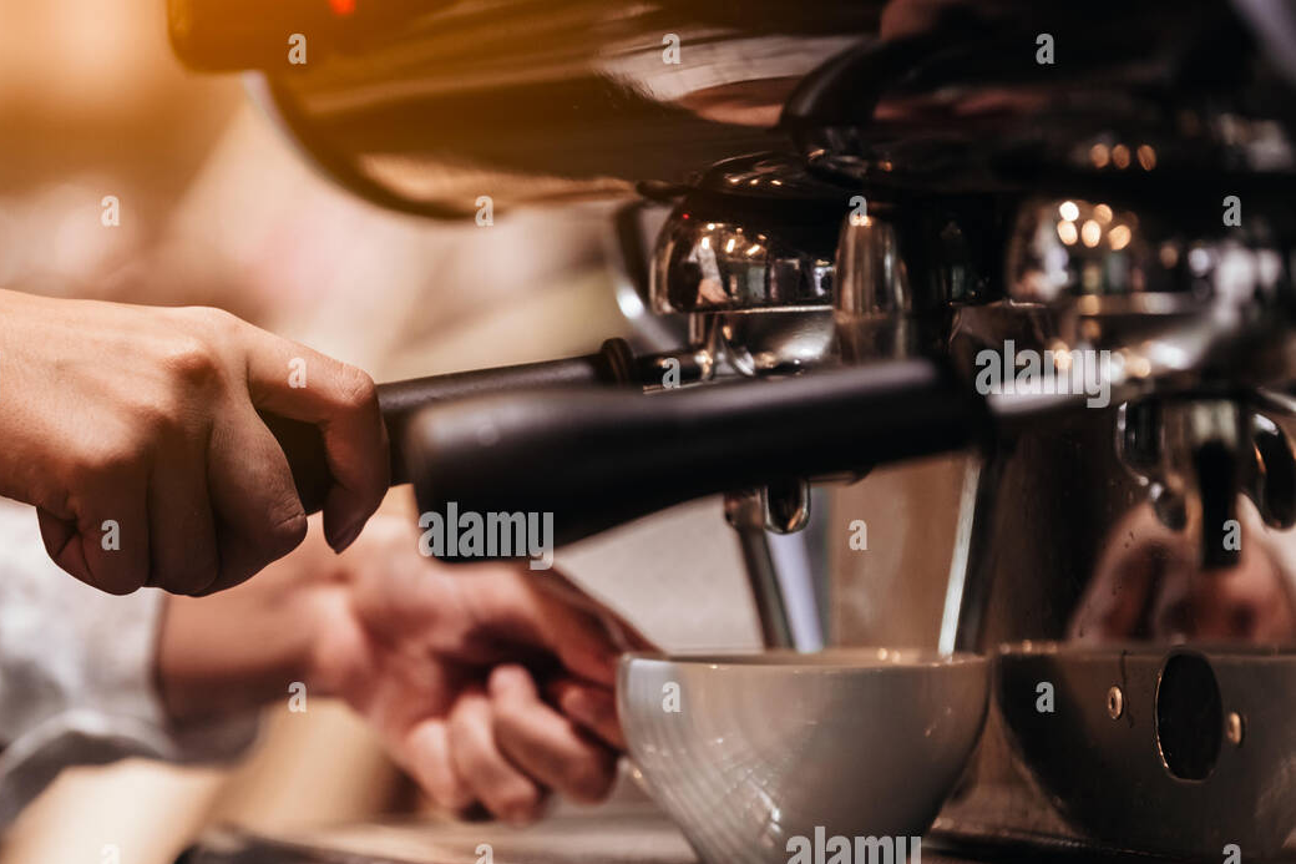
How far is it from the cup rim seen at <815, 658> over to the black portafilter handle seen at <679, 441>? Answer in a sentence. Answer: It's about 201 mm.
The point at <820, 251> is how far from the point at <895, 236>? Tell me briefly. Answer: Looks like 31 mm.
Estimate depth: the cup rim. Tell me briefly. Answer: Maybe 734 mm.
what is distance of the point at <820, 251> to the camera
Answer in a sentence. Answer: Its depth is about 660 mm.
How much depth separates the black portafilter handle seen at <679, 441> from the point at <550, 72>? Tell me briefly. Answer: Looks like 95 mm.
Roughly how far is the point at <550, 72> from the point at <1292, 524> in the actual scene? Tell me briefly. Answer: About 216 mm apart.
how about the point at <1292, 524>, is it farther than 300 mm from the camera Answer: Yes.
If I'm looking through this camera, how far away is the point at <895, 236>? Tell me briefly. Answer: Maybe 633 mm.
